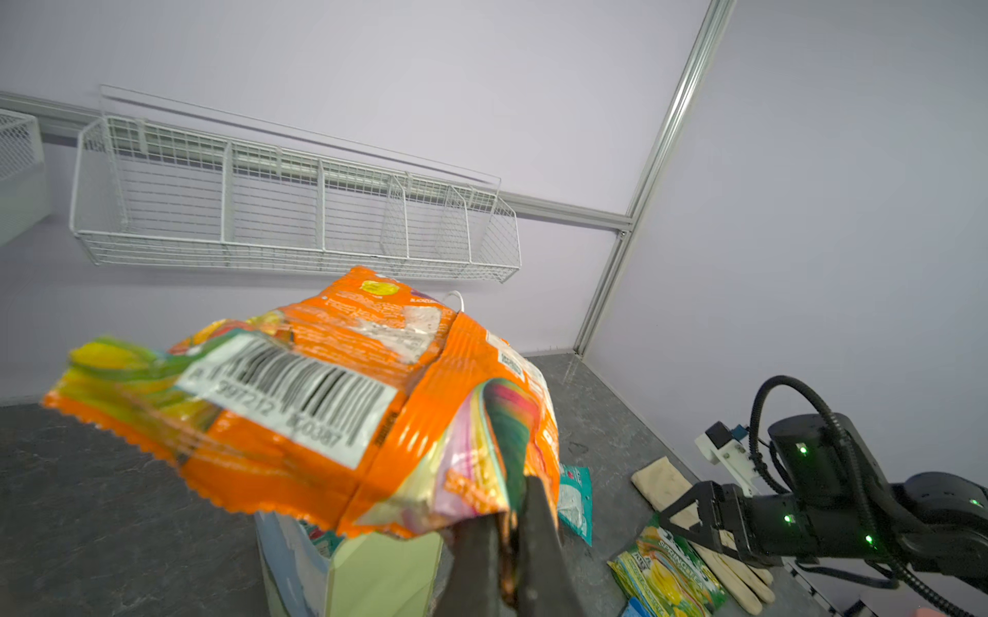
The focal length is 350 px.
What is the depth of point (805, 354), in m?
0.662
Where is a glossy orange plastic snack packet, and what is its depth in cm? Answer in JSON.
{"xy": [351, 412], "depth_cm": 7.3}
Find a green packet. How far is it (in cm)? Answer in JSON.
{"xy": [664, 575], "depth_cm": 50.6}
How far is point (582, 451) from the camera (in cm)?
72.0
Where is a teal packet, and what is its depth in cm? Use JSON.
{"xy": [574, 508], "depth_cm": 53.3}
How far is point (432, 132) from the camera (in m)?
0.613
